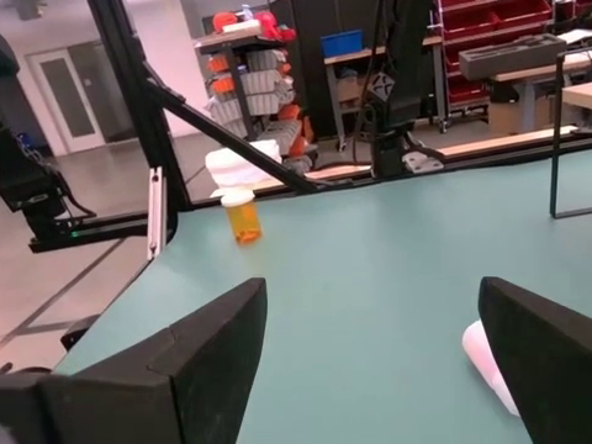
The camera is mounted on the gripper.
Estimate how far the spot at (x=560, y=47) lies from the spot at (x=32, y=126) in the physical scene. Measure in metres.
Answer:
4.88 metres
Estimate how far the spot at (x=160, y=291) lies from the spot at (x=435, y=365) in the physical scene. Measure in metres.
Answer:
0.33 metres
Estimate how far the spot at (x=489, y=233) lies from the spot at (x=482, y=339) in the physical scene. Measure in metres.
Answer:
0.21 metres
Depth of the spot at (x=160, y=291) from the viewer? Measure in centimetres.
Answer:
49 centimetres
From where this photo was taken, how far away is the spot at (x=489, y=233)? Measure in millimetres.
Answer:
438 millimetres
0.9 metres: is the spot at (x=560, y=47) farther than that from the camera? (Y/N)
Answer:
Y
